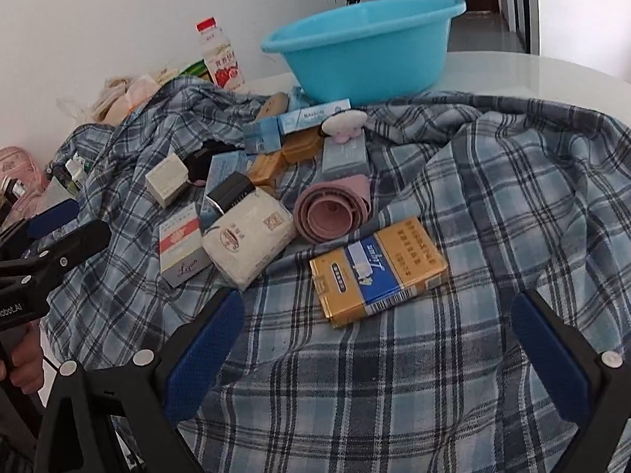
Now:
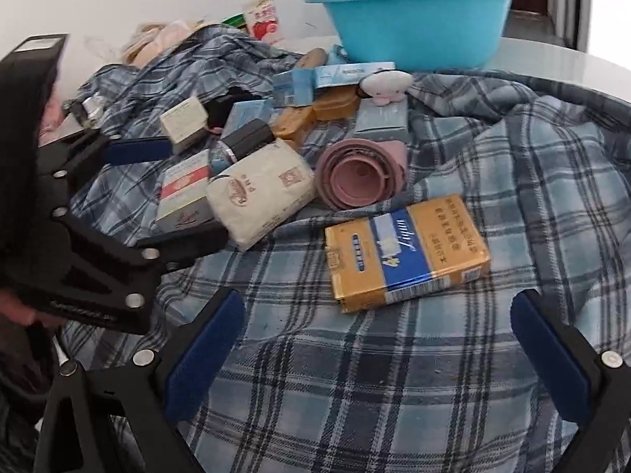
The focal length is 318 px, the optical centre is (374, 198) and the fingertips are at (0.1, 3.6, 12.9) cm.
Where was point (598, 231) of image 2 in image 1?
[544, 227]
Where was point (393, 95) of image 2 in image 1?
[351, 132]
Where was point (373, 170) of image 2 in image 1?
[341, 206]
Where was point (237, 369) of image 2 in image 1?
[255, 386]
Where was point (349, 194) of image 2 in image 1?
[324, 229]
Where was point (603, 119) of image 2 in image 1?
[546, 121]
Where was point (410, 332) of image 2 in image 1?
[390, 335]
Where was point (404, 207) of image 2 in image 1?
[371, 234]
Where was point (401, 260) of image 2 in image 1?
[374, 278]
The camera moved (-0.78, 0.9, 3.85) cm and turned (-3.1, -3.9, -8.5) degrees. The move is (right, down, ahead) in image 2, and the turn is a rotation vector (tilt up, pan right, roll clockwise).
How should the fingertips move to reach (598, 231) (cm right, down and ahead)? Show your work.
Match in image 1: (544, 227)
Lens distortion: too large to triangulate
Depth ~ 16.8 cm
Right of the camera ~ 14.6 cm
Down from the camera ~ 2.1 cm
Offset = (right, down, depth) - fingertips = (14.6, 2.1, 16.8) - (0.1, 3.6, 12.9) = (14.5, -1.5, 3.9) cm
Between the fingers? no
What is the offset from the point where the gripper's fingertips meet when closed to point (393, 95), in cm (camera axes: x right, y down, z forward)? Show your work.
Match in image 1: (351, 132)
Lens distortion: too large to triangulate
Depth ~ 28.8 cm
Right of the camera ~ 1.8 cm
Down from the camera ~ -9.8 cm
Offset = (right, down, depth) - fingertips = (1.8, -9.8, 28.8) - (0.1, 3.6, 12.9) = (1.7, -13.4, 15.9) cm
Between the fingers? no
